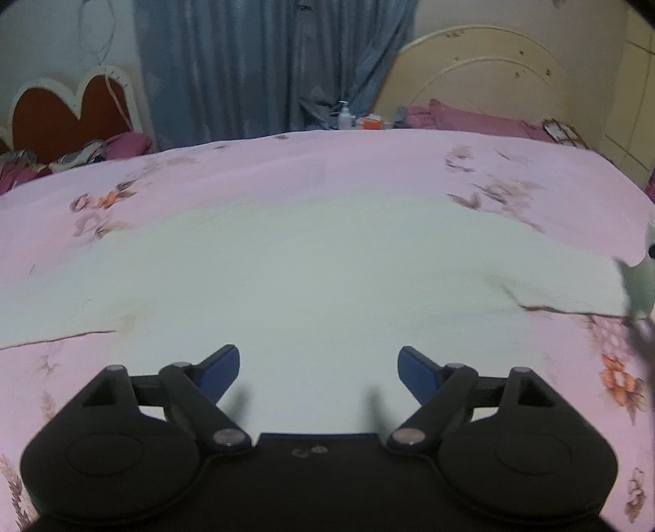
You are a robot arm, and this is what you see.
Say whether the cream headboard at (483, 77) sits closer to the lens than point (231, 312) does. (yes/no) no
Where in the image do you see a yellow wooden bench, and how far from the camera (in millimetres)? yellow wooden bench not found
